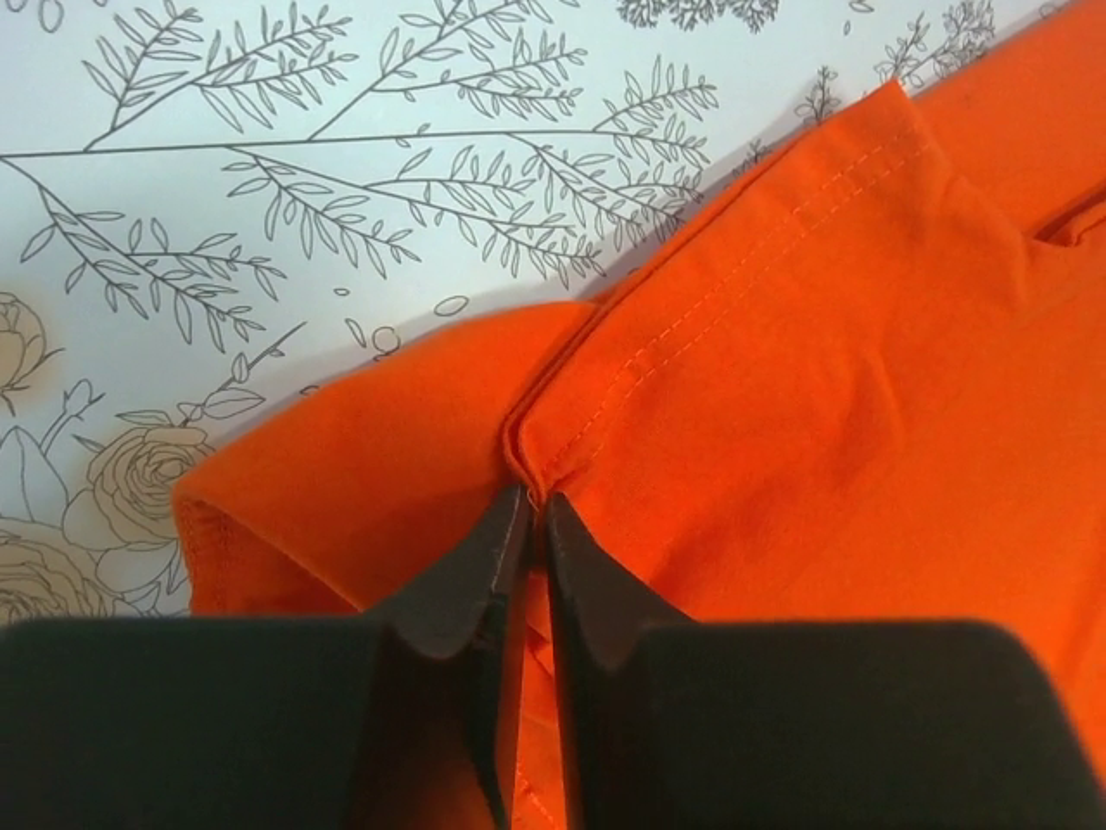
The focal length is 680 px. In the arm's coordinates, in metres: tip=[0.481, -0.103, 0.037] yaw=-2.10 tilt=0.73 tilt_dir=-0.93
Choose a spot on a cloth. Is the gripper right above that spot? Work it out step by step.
Cloth: pixel (832, 414)
Where the gripper would land: (532, 502)
Gap right in the image ≈ 0.087 m
Gap up in the image ≈ 0.013 m
Image right, in the arm's axes = (cos(yaw), sin(yaw)) = (cos(-2.10), sin(-2.10)) = (-0.505, -0.863)
Image up, in the arm's axes = (-sin(yaw), cos(yaw)) = (0.863, -0.505)
Move = gap right × image right + gap up × image up = 0.087 × (-0.505, -0.863) + 0.013 × (0.863, -0.505) = (-0.033, -0.082) m
New position = tip + move = (0.481, -0.103) + (-0.033, -0.082) = (0.448, -0.185) m
Length of the move = √((-0.033)² + (-0.082)²) = 0.088 m
Lined up (within 0.02 m)? 0.088 ≥ 0.02, so no
